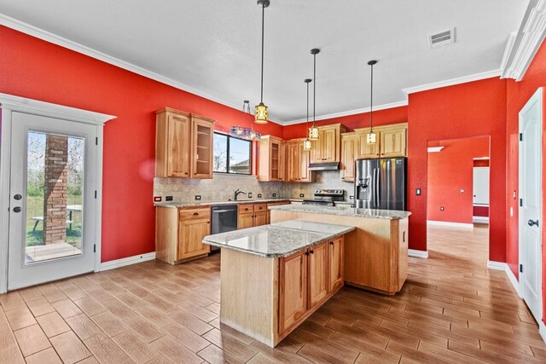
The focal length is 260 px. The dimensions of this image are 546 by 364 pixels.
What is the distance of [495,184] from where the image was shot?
392 centimetres

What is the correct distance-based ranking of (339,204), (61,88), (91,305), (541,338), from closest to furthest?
(541,338), (91,305), (61,88), (339,204)

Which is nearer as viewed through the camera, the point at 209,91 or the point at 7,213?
the point at 7,213

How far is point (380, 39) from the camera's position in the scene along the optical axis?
10.3ft

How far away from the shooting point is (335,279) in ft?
9.52

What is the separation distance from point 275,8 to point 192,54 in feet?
4.92

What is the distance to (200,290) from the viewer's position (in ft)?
9.91

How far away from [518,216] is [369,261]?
194 centimetres

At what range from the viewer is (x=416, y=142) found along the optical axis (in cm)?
466

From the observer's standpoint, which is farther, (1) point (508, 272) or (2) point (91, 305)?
(1) point (508, 272)

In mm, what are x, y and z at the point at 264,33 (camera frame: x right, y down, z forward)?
(-107, -1774, 3064)

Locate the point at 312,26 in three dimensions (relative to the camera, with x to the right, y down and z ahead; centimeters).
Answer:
(45, -177, 290)

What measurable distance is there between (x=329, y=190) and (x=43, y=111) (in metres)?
5.25

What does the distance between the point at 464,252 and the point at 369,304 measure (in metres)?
3.41

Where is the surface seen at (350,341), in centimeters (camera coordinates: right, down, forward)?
(62, 127, 205)

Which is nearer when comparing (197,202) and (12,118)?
(12,118)

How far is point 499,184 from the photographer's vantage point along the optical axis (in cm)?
389

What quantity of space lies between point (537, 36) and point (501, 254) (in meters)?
3.01

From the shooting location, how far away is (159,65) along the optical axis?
388 cm

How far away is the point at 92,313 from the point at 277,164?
4863mm

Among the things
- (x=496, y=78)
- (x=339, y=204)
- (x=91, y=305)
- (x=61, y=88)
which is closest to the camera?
(x=91, y=305)

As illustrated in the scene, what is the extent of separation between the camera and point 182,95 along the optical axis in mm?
4672

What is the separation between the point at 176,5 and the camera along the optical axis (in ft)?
8.51
